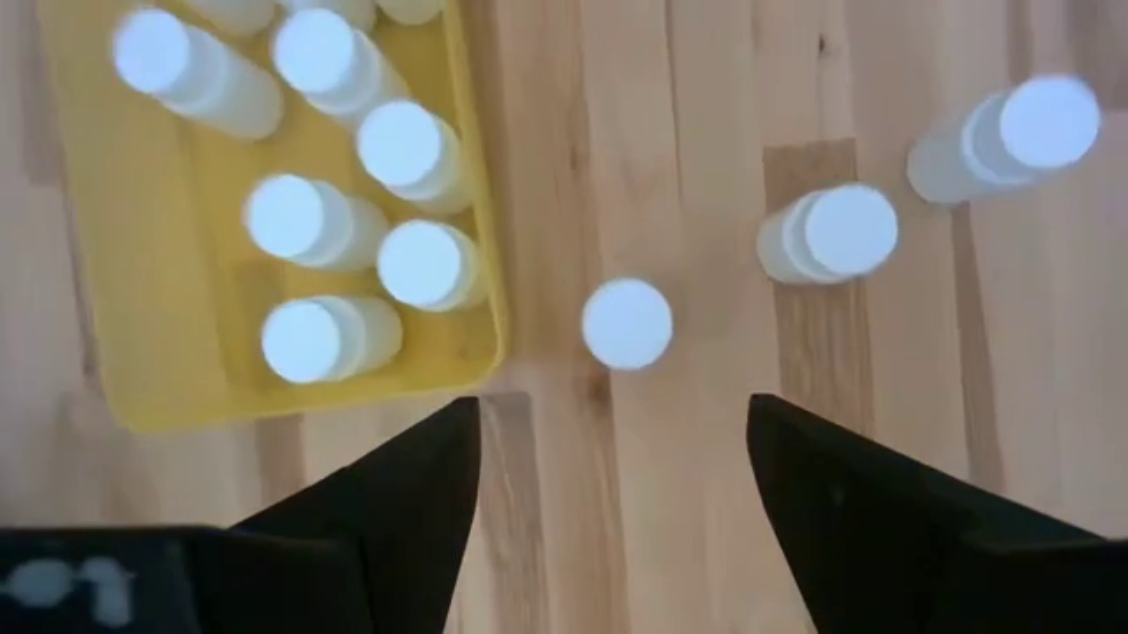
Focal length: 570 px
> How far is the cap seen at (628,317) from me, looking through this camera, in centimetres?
Around 23.1 cm.
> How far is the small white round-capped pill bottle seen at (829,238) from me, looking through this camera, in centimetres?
Around 22.3 cm.
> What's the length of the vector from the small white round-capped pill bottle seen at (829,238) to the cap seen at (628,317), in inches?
Around 3.3 in.
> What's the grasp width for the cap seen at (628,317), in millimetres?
Around 36 mm.
